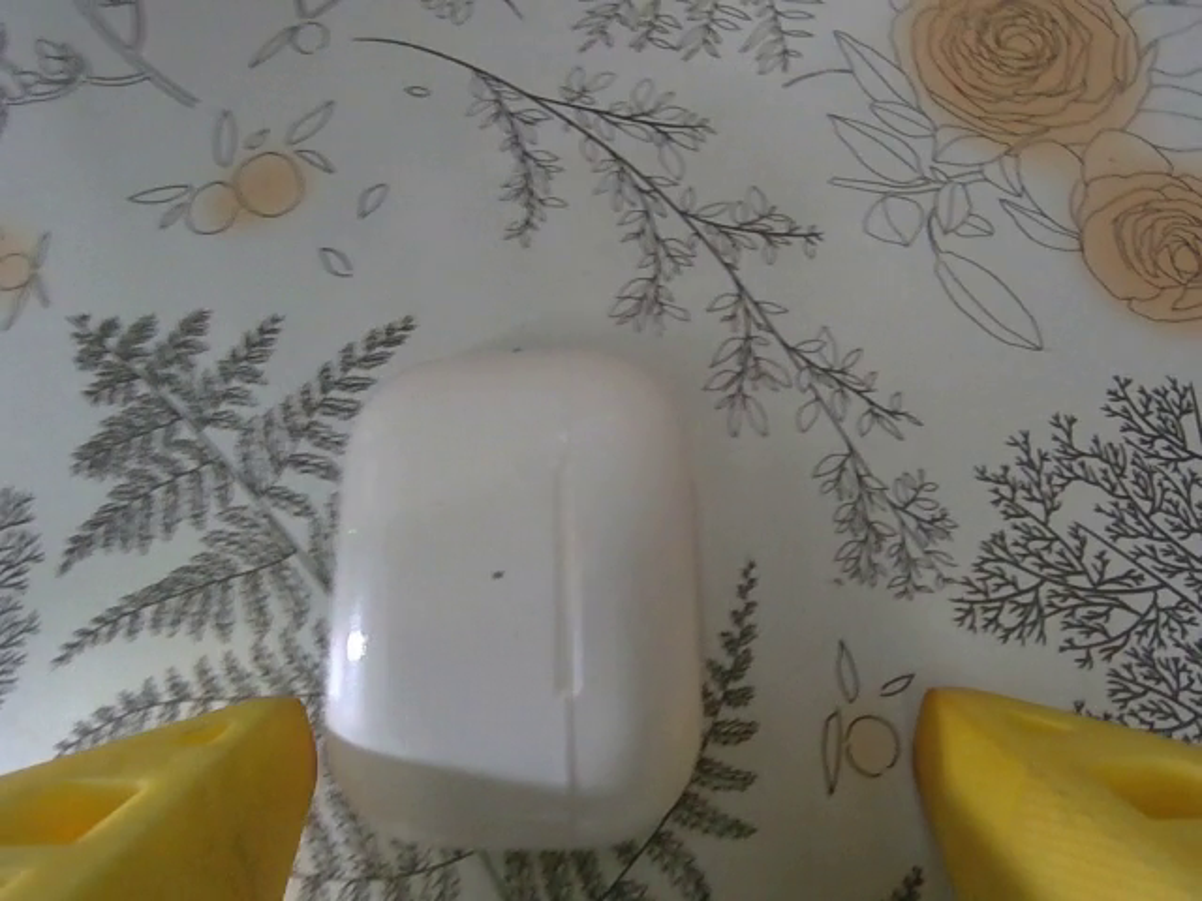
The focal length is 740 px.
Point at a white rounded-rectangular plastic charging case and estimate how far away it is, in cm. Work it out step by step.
Location: (517, 592)
Edge pixels: (512, 353), (512, 849)
Size in pixels = 849 - 353 = 496 px
Actual size ≈ 6.5 cm
Depth = focal length * actual size / size in pixels = 740 * 6.5 / 496 = 9.7 cm
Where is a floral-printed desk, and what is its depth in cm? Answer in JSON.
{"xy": [940, 282], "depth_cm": 11.3}
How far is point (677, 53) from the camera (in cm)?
12.6
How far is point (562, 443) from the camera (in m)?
0.10
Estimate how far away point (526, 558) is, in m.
0.09
